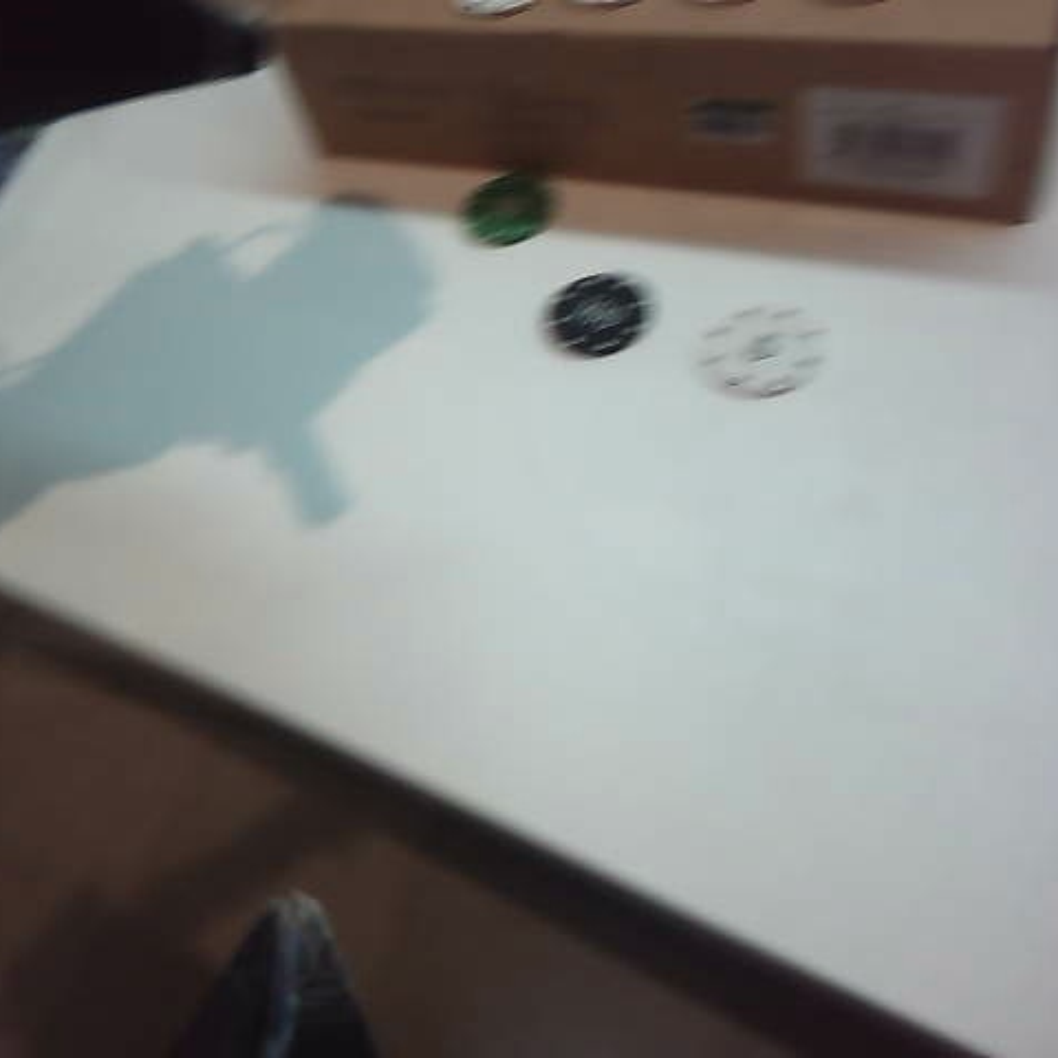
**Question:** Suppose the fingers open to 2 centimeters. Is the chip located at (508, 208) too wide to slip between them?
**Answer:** Yes

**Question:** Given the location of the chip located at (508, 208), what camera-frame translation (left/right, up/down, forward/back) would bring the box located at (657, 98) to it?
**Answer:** Left 4.7 centimeters; down 2.3 centimeters; forward 5.2 centimeters

